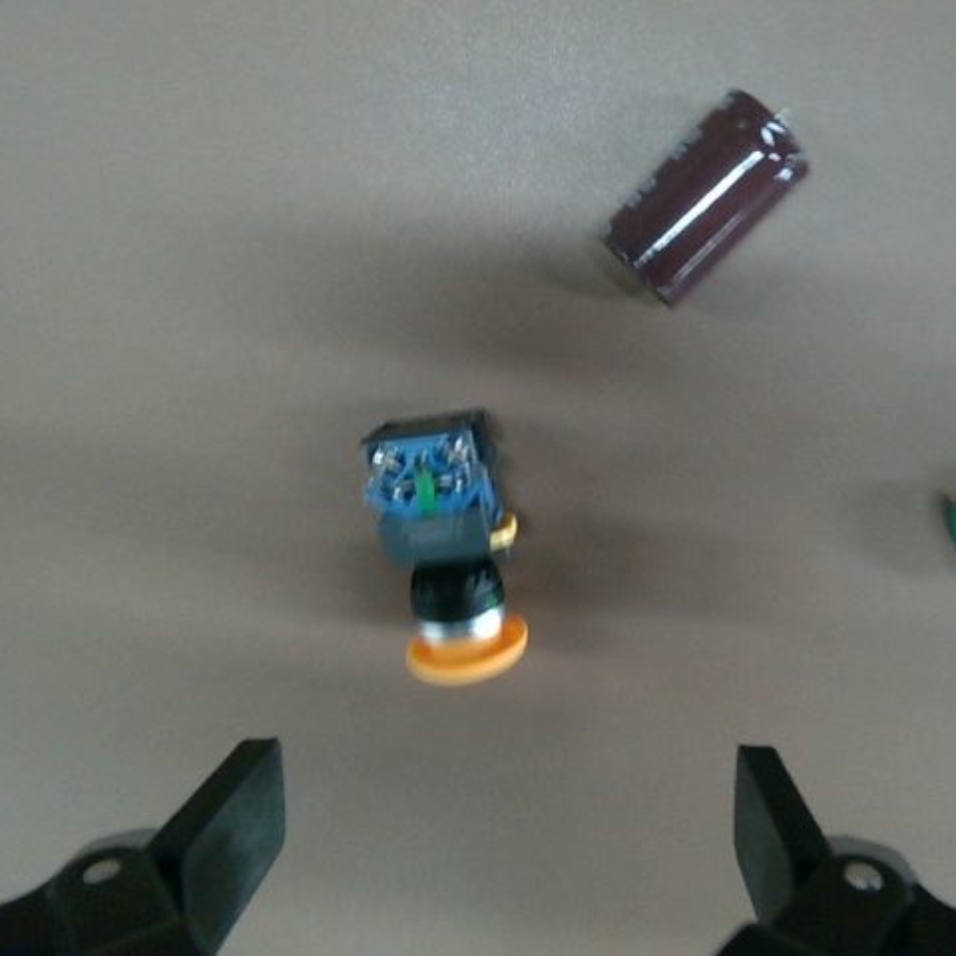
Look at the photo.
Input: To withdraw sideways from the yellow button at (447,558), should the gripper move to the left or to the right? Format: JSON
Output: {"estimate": "right"}
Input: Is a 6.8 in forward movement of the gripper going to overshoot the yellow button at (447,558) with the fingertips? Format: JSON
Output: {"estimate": true}
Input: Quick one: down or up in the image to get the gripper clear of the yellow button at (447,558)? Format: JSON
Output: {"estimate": "down"}
